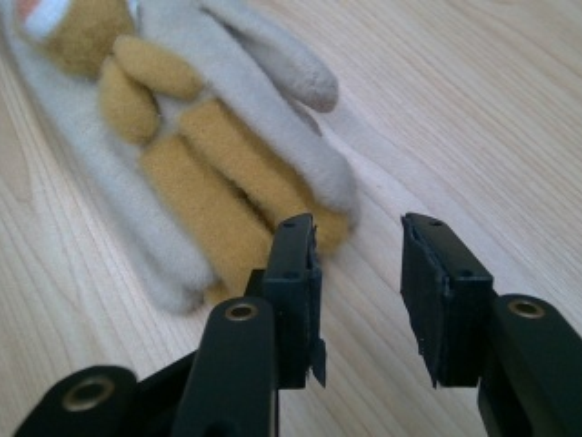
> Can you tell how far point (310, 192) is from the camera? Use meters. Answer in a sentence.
In camera coordinates, point (310, 192) has a depth of 0.134 m.
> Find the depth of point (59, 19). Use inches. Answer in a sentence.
Point (59, 19) sits 5.4 in from the camera.
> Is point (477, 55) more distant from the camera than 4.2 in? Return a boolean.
True
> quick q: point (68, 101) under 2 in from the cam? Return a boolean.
False
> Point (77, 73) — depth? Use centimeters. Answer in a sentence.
Point (77, 73) appears at a camera distance of 14.7 cm.
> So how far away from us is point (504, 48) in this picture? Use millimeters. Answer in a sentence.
From the lens, point (504, 48) is about 177 mm away.
